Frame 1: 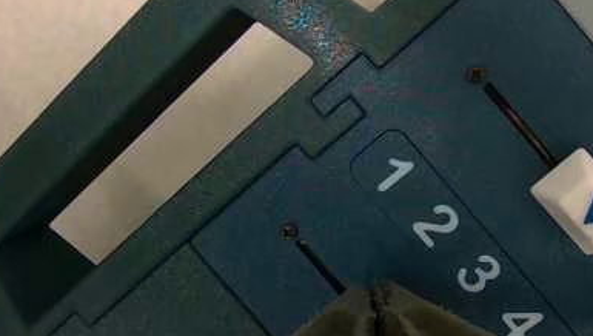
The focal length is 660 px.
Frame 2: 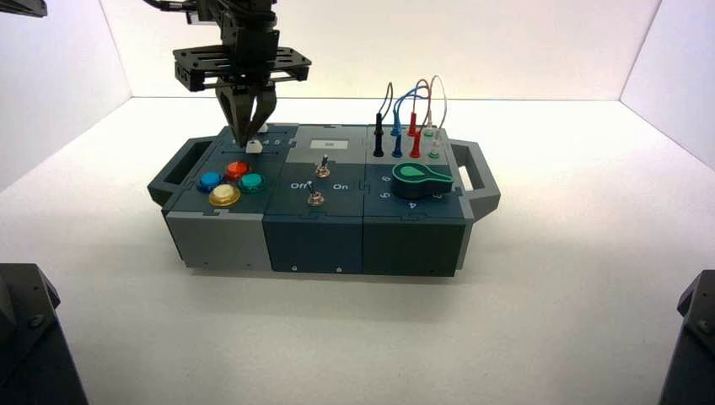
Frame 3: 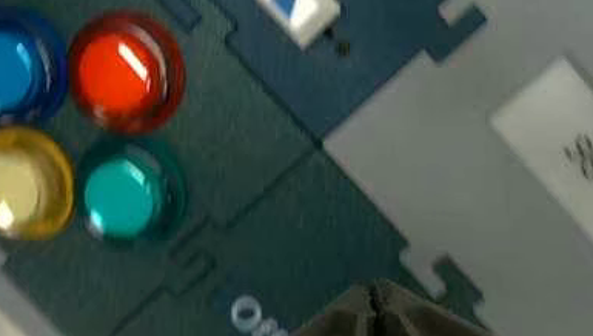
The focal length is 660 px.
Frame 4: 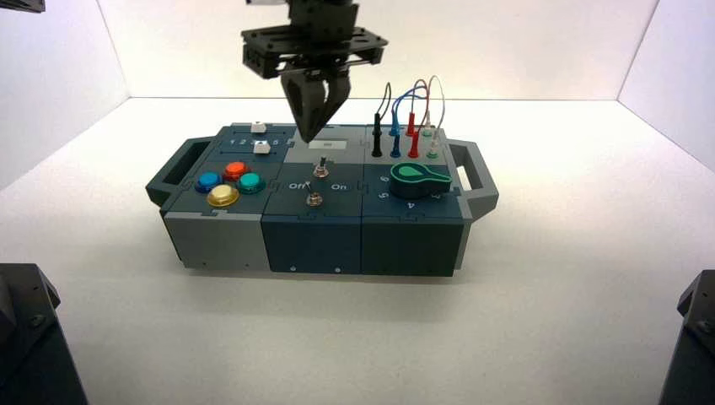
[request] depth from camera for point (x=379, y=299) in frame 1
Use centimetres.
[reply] I'd say 12.6 cm.
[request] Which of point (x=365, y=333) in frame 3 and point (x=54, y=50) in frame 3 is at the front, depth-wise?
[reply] Point (x=365, y=333) in frame 3 is nearer the lens.
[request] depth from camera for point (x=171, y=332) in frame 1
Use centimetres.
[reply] Roughly 16.9 cm from the viewpoint.
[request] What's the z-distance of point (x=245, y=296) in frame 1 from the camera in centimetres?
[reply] Looks like 16.2 cm.
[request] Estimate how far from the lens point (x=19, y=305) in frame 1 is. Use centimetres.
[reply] It's about 17.9 cm away.
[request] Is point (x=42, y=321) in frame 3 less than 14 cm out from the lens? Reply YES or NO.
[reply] NO
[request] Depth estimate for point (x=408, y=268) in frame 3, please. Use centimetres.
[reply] Its depth is about 18.2 cm.
